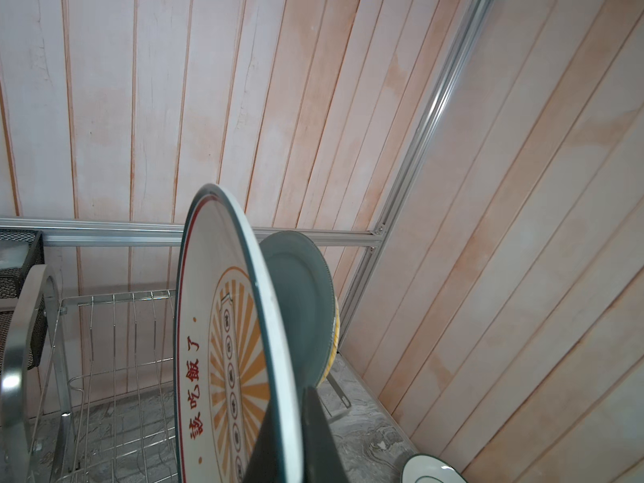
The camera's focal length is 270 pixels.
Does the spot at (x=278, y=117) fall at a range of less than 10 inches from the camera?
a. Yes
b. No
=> b. No
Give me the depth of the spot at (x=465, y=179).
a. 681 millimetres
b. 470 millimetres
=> a. 681 millimetres
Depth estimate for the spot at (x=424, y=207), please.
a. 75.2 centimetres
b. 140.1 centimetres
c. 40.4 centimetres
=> a. 75.2 centimetres
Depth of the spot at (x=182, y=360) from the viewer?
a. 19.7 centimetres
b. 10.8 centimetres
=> a. 19.7 centimetres
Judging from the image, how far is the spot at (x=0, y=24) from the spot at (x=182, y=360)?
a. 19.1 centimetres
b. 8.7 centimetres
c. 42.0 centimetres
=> c. 42.0 centimetres
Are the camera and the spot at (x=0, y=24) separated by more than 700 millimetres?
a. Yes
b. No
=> b. No
